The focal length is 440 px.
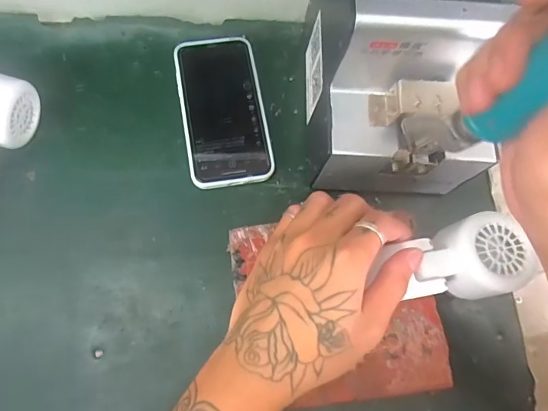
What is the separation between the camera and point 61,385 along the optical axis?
0.315 m

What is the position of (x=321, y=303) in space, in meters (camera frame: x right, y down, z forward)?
(0.027, 0.057, 0.255)

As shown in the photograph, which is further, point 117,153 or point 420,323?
point 117,153

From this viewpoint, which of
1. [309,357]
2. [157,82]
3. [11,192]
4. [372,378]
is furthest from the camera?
[157,82]

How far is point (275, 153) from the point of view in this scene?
39.6cm

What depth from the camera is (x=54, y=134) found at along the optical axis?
0.373 meters

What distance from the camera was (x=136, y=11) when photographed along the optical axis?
1.385 feet

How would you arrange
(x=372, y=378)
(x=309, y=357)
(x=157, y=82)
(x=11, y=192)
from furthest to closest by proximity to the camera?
(x=157, y=82)
(x=11, y=192)
(x=372, y=378)
(x=309, y=357)

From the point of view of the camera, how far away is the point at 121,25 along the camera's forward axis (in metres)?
0.415

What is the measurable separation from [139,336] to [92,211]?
110mm

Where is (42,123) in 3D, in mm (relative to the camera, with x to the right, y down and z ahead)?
(-206, -73, 373)

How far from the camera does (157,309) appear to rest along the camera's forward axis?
34.4 centimetres

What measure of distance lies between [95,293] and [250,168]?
0.542 feet

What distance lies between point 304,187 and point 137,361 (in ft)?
0.653

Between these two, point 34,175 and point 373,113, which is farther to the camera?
point 34,175

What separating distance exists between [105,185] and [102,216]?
28mm

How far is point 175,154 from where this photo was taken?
38.1 cm

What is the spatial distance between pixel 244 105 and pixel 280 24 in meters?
0.103

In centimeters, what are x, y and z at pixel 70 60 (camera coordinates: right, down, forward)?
(-19.2, -13.7, 39.8)

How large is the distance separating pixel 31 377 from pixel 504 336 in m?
0.370

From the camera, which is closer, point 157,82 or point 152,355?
point 152,355

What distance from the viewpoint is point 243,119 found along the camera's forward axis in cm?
39.4

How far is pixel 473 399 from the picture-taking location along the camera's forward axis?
35.1 cm
